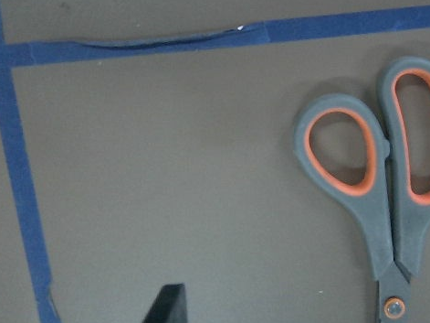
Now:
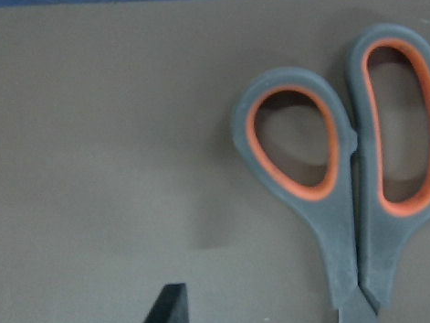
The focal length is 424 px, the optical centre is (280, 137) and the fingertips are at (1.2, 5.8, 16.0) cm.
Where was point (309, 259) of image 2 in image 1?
[353, 242]
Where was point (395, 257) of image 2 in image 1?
[422, 237]
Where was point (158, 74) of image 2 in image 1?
[232, 103]
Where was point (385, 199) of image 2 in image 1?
[413, 192]
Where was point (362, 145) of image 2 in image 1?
[394, 150]
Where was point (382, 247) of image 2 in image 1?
[411, 229]
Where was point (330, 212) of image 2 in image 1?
[370, 204]
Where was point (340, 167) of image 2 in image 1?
[377, 169]
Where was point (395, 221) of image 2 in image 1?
[421, 209]
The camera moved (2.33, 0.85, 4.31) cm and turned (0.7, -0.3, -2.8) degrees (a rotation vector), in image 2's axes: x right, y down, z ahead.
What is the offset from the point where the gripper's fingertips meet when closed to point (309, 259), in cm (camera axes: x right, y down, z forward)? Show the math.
Same point in image 1: (353, 242)
Lens distortion: small
Without the rotation = (353, 242) rotated by (-0.7, 0.3, 2.8) degrees = (350, 251)
Disparity in x = 350 - 309 = 41 px
Pixels from centre = 350 - 280 = 70 px
Depth = (focal length * move right - pixels from centre * move ahead) / disparity = (424 * 2.33 - 70 * 4.31) / 41 = (987.92 - 301.7) / 41 = 686.22 / 41 = 16.7 cm
Right of the camera = (x - centre x) * depth / focal length = (309 - 280) * 16.7 / 424 = 1.1 cm
Down from the camera = (y - centre y) * depth / focal length = (259 - 137) * 16.7 / 424 = 4.8 cm
Offset = (right, down, depth) - fingertips = (1.1, 4.8, 16.7) - (1.2, 5.8, 16.0) = (-0.1, -1.0, 0.7) cm
If I closed now, would that point be between the fingertips? maybe
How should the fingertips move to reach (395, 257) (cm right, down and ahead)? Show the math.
Same point in image 1: (422, 237)
Lens distortion: small
Without the rotation = (422, 237) rotated by (-0.7, 0.3, 2.8) degrees = (420, 250)
Disparity in x = 420 - 395 = 25 px
Pixels from centre = 420 - 280 = 140 px
Depth = (focal length * move right - pixels from centre * move ahead) / disparity = (424 * 2.33 - 140 * 4.31) / 25 = (987.92 - 603.4) / 25 = 384.52 / 25 = 15.4 cm
Right of the camera = (x - centre x) * depth / focal length = (395 - 280) * 15.4 / 424 = 4.2 cm
Down from the camera = (y - centre y) * depth / focal length = (257 - 137) * 15.4 / 424 = 4.4 cm
Offset = (right, down, depth) - fingertips = (4.2, 4.4, 15.4) - (1.2, 5.8, 16.0) = (3.0, -1.4, -0.6) cm
If I closed now, would that point be between the fingertips? maybe
